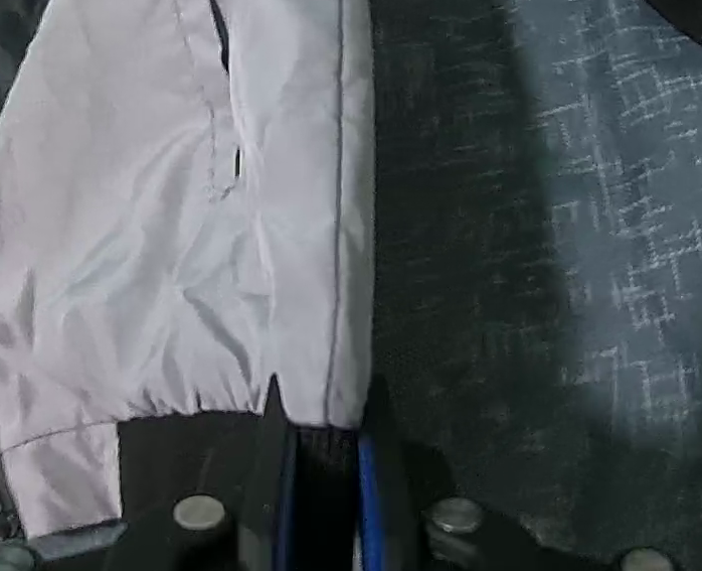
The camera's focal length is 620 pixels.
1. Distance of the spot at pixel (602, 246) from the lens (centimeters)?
20.1 centimeters.
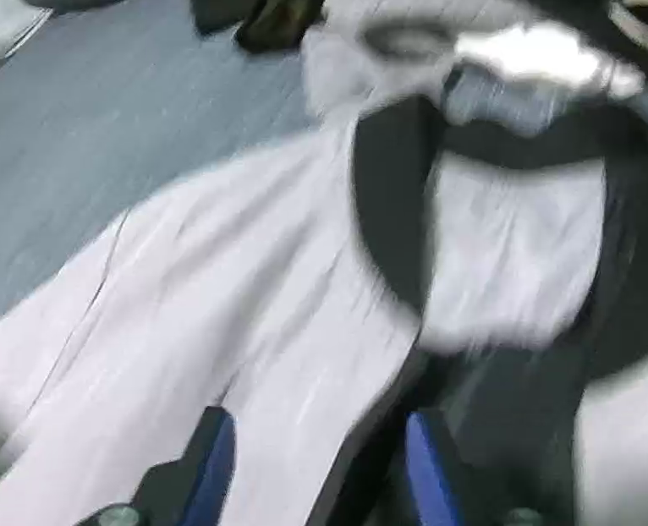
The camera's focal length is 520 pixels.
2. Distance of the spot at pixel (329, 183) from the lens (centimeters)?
24.2 centimeters.
